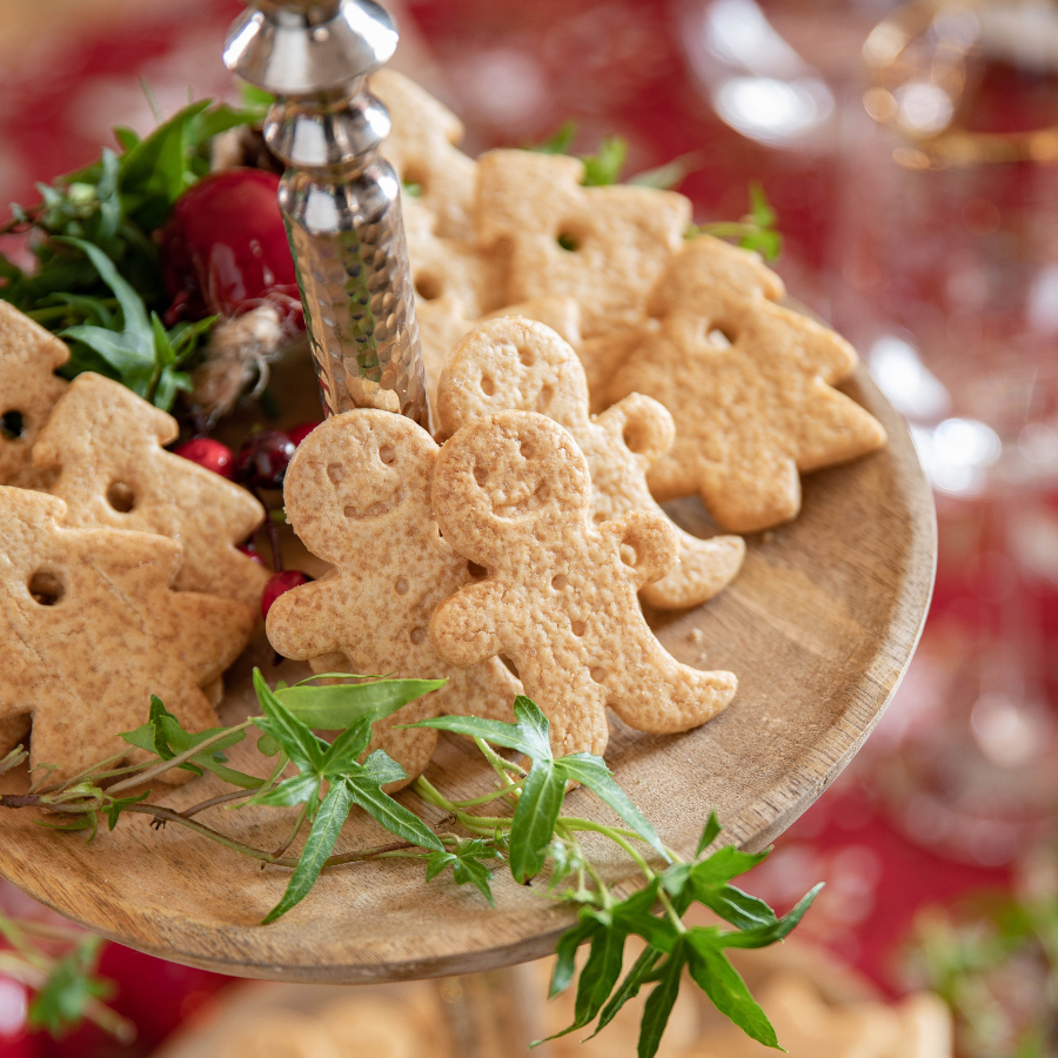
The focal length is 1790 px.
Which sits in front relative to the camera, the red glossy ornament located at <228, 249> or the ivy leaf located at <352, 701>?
The ivy leaf.
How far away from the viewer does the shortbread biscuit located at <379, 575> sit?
About 35.9 cm.
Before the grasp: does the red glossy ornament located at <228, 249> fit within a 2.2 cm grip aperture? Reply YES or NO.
NO.
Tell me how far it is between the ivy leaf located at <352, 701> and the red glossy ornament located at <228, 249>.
About 13.2 cm.
